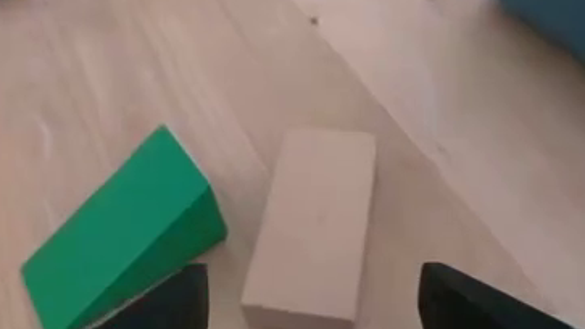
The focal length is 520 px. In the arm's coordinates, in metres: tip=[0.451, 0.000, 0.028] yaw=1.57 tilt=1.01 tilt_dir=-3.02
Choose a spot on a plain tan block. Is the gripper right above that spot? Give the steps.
Plain tan block: at (300, 295)
Spot straight below the gripper: (320, 322)
Error right in the picture ≈ -0.004 m
Error up in the picture ≈ 0.006 m
Picture right, in the arm's axes = (cos(yaw), sin(yaw)) = (cos(1.57), sin(1.57)) = (0.001, 1.000)
Picture up, in the arm's axes = (-sin(yaw), cos(yaw)) = (-1.000, 0.001)
Move = error right × picture right + error up × picture up = -0.004 × (0.001, 1.000) + 0.006 × (-1.000, 0.001) = (-0.006, -0.004) m
New position = tip + move = (0.451, 0.000) + (-0.006, -0.004) = (0.445, -0.004) m
Length of the move = √((-0.006)² + (-0.004)²) = 0.007 m
Lined up (within 0.02 m)? 0.007 < 0.02, so yes
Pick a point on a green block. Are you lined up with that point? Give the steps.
Green block: at (147, 223)
Spot straight below the gripper: (320, 322)
Error right in the picture ≈ -0.045 m
Error up in the picture ≈ 0.028 m
Picture right, in the arm's axes = (cos(yaw), sin(yaw)) = (cos(1.57), sin(1.57)) = (0.001, 1.000)
Picture up, in the arm's axes = (-sin(yaw), cos(yaw)) = (-1.000, 0.001)
Move = error right × picture right + error up × picture up = -0.045 × (0.001, 1.000) + 0.028 × (-1.000, 0.001) = (-0.028, -0.045) m
New position = tip + move = (0.451, 0.000) + (-0.028, -0.045) = (0.423, -0.045) m
Length of the move = √((-0.028)² + (-0.045)²) = 0.053 m
Lined up (within 0.02 m)? 0.053 ≥ 0.02, so no
